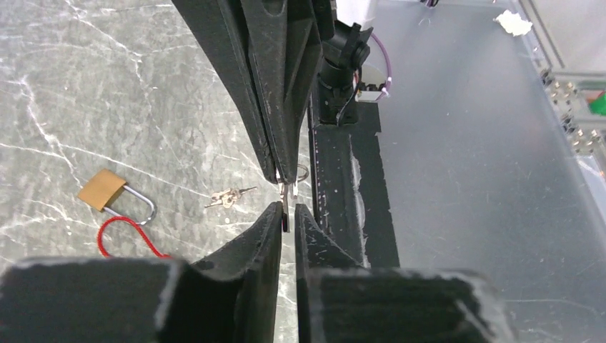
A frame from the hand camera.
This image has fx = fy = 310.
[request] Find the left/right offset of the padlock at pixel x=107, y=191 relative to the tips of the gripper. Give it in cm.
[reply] 29.0 cm left to line up with the padlock at pixel x=107, y=191.
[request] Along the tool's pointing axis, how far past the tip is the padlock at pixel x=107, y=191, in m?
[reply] Still 0.186 m.
